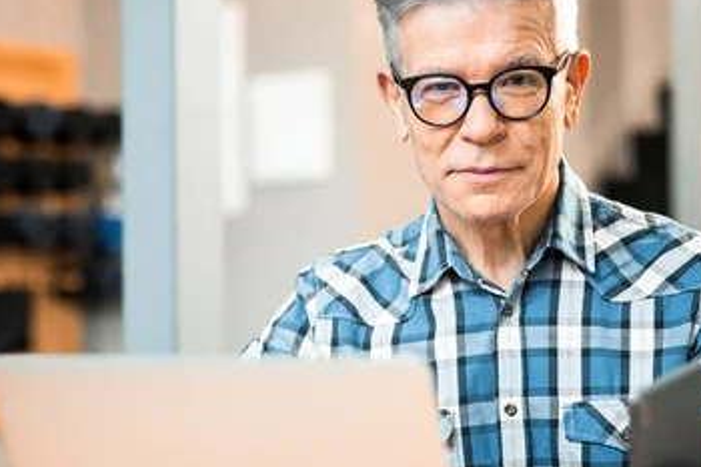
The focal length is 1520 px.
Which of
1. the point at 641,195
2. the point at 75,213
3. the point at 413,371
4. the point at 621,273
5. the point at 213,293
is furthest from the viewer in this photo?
the point at 641,195

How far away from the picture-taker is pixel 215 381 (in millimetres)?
1198

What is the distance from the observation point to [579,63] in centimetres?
202

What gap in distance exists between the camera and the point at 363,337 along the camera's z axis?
208cm

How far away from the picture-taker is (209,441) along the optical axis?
47.7 inches

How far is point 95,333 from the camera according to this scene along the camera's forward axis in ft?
20.9

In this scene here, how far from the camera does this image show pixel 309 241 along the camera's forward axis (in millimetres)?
6295

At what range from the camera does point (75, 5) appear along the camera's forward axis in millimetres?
6373

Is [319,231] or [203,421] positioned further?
[319,231]

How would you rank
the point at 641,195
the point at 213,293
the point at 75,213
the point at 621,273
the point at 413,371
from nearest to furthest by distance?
the point at 413,371 < the point at 621,273 < the point at 213,293 < the point at 75,213 < the point at 641,195

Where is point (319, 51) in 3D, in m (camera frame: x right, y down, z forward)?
(-0.13, -0.75, 6.26)

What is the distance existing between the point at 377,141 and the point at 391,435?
5166 millimetres

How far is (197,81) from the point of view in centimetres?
232

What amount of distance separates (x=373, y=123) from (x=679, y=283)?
435 cm

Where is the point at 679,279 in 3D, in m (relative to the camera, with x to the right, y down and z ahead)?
(0.42, 0.06, 1.96)

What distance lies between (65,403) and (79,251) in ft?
16.4

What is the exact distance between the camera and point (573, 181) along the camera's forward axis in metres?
2.05

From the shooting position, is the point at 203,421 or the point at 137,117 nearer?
the point at 203,421

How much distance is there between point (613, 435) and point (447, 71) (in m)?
0.51

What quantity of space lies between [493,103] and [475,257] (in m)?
0.27

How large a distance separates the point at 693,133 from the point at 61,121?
8.69 feet

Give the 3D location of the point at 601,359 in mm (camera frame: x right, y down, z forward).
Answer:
(325, 163, 1965)

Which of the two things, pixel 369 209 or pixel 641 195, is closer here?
pixel 369 209
